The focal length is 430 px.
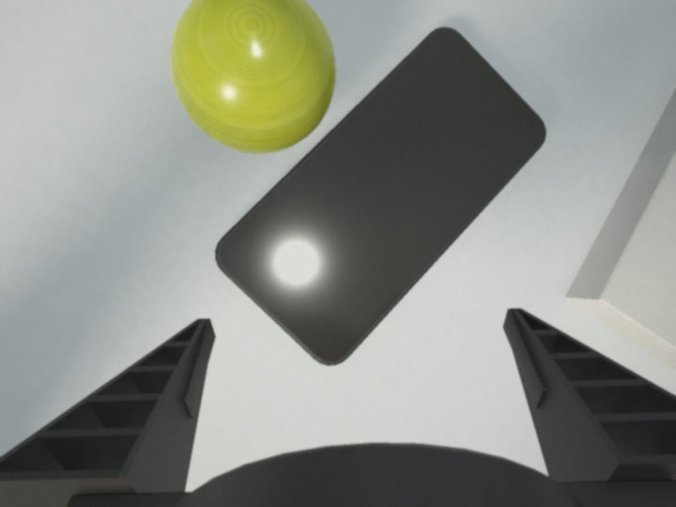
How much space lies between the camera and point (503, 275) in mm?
192

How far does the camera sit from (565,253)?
197 mm

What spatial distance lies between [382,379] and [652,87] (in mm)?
189

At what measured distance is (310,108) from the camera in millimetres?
142

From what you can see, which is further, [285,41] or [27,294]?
[27,294]

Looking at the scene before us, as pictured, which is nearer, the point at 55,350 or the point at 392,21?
the point at 55,350

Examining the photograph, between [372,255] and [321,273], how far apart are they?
0.022m

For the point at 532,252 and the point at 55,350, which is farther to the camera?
the point at 532,252

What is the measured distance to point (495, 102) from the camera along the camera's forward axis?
18.7 centimetres

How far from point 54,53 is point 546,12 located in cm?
21.4

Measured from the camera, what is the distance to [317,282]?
17.2 cm

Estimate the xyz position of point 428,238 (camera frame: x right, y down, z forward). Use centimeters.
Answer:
(3.7, -0.6, 18.0)

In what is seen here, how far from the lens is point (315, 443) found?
0.177 meters

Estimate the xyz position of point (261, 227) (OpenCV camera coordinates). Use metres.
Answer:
(-0.030, -0.010, 0.170)

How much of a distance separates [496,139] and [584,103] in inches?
2.12

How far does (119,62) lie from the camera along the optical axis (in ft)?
0.572

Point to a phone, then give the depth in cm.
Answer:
(381, 196), 17.8 cm

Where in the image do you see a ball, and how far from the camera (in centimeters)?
(253, 71), 12.7 centimeters

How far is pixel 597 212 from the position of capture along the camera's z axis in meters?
0.200
